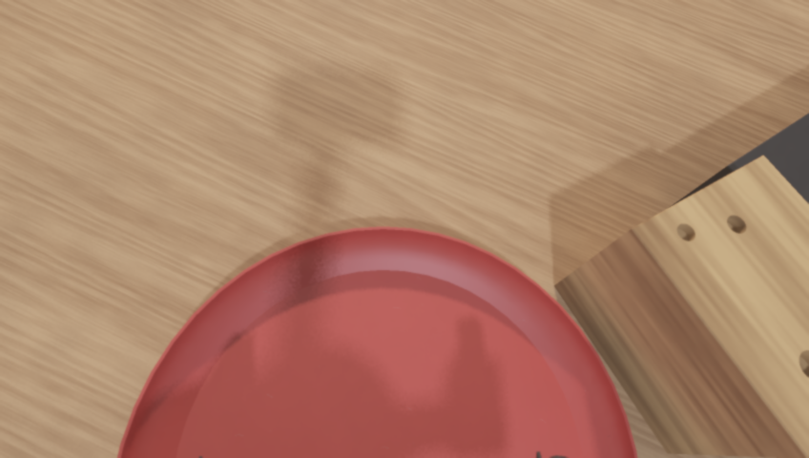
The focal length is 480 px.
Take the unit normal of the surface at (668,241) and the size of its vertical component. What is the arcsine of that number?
90 deg.
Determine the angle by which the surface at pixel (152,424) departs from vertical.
46 deg.
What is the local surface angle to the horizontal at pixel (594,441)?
31 deg.
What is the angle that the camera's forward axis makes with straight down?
25 deg.
